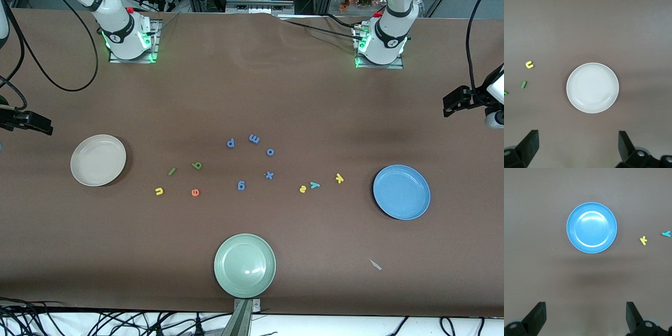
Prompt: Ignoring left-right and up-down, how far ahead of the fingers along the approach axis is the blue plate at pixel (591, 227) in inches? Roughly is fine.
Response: 16 inches.

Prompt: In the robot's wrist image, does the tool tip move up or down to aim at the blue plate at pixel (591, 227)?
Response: Up.

